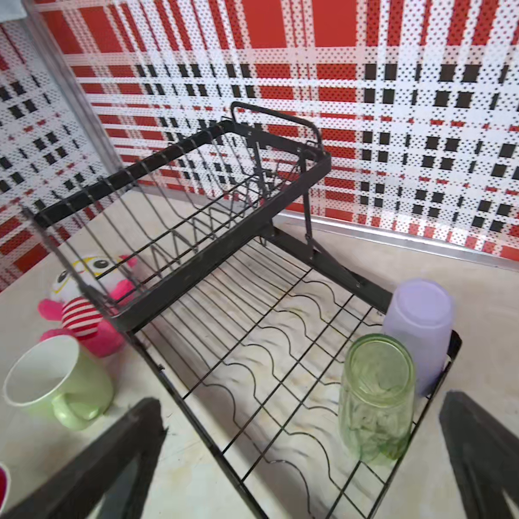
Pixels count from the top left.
Query: A curtain drawn across the picture starting from the right side would cover which first, the pale green mug or the lilac plastic tumbler?
a) the pale green mug
b) the lilac plastic tumbler
Result: b
Query: If a person described the lilac plastic tumbler as being to the left of the pale green mug here, did they make an error?
a) no
b) yes
Result: b
